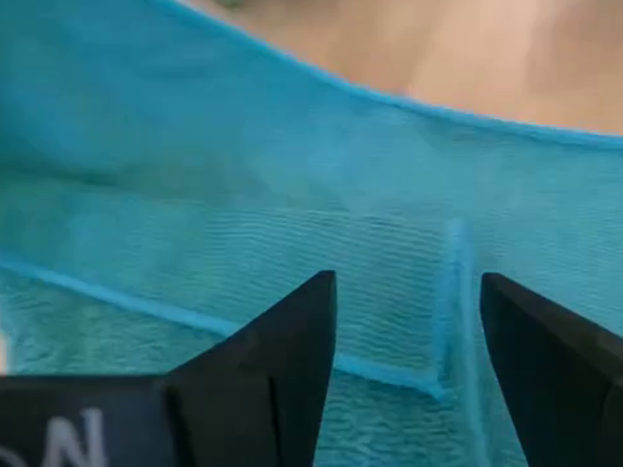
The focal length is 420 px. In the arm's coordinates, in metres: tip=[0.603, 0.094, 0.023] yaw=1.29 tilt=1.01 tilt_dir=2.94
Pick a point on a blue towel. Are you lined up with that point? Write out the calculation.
Blue towel: pixel (183, 173)
Going straight down, the gripper lands at: (416, 333)
Error right in the picture ≈ -0.090 m
Error up in the picture ≈ 0.071 m
Picture right, in the arm's axes = (cos(yaw), sin(yaw)) = (cos(1.29), sin(1.29)) = (0.277, 0.961)
Picture up, in the arm's axes = (-sin(yaw), cos(yaw)) = (-0.961, 0.277)
Move = error right × picture right + error up × picture up = -0.090 × (0.277, 0.961) + 0.071 × (-0.961, 0.277) = (-0.093, -0.067) m
New position = tip + move = (0.603, 0.094) + (-0.093, -0.067) = (0.510, 0.027) m
Length of the move = √((-0.093)² + (-0.067)²) = 0.115 m
Lined up (within 0.02 m)? 0.115 ≥ 0.02, so no
